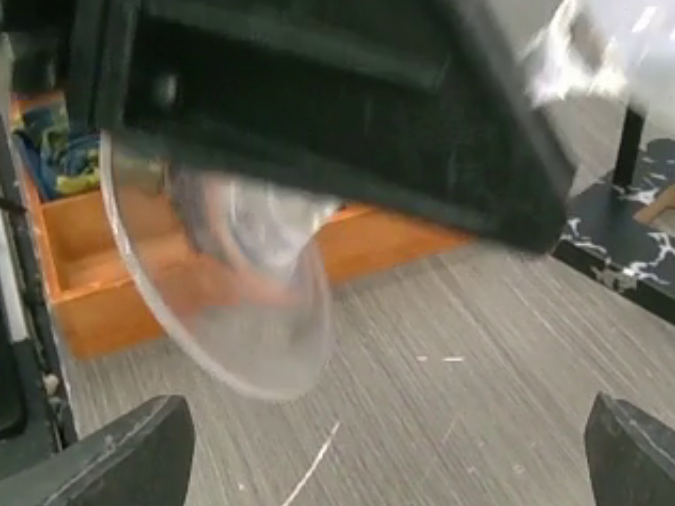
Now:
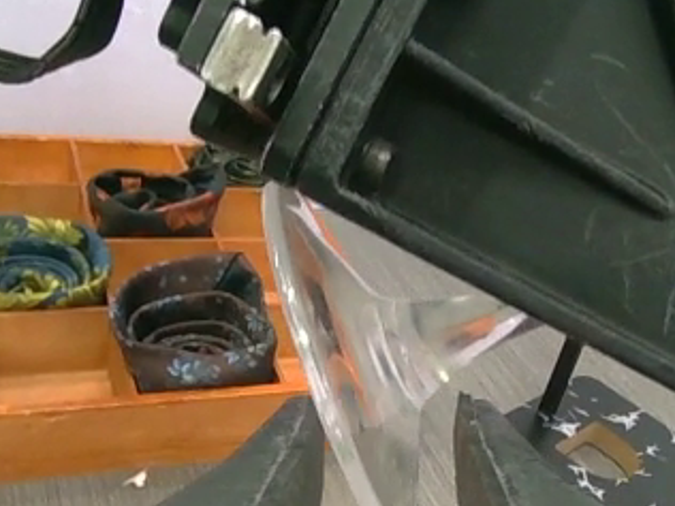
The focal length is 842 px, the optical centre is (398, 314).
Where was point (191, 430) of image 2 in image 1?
hidden
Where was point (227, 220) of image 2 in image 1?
hidden
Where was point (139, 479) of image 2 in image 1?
hidden
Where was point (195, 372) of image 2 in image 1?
hidden
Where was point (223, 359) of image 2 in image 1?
hidden
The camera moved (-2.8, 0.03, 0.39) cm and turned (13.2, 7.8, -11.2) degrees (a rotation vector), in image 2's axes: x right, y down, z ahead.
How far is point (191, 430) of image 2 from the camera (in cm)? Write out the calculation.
Same point in image 1: hidden, so can't triangulate
Estimated depth: about 46.2 cm
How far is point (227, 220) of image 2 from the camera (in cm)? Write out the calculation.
Same point in image 1: hidden, so can't triangulate
Estimated depth: about 66.8 cm
